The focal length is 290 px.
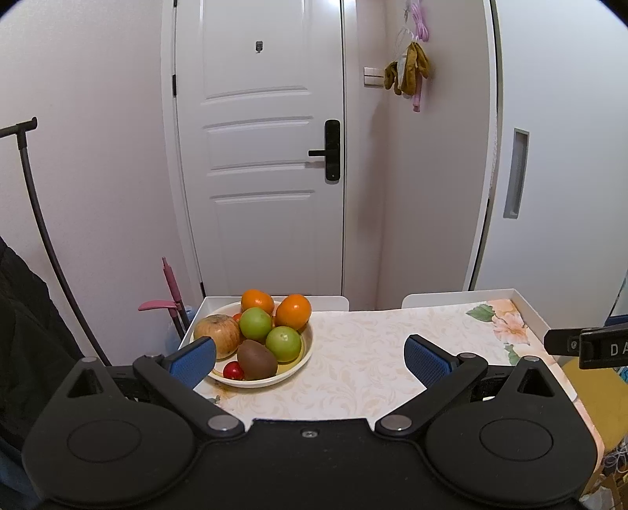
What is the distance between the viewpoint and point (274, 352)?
1.364 ft

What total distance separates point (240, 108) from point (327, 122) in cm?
39.3

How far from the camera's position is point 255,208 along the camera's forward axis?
1350 millimetres

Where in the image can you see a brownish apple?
(217, 334)

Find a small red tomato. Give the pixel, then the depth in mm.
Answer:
(233, 370), 385 mm

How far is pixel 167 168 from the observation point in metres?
1.217

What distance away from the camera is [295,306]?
454 millimetres

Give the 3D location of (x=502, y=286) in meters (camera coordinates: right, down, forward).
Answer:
(0.486, 0.037, 0.623)

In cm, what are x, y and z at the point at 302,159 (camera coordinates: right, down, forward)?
(-3.4, -49.9, 124.3)

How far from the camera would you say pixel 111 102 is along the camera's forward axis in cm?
71.1

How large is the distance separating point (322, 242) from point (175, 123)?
0.926 metres

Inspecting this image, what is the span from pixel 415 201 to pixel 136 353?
3.803 feet

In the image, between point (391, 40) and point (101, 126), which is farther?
point (391, 40)

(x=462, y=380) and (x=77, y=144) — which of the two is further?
(x=77, y=144)

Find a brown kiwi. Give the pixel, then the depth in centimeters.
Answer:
(257,359), 38.6 centimeters

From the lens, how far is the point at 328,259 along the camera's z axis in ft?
4.850

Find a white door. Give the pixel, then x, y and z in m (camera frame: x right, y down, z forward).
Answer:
(259,157), at (-0.229, -0.516, 1.237)

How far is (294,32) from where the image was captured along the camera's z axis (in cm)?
95.5

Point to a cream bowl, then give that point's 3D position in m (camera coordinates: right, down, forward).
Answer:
(299,363), at (-0.015, 0.128, 0.398)

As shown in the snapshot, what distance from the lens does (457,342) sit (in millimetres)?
465

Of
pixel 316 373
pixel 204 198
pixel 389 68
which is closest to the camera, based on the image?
pixel 316 373

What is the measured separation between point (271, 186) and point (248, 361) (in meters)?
1.058
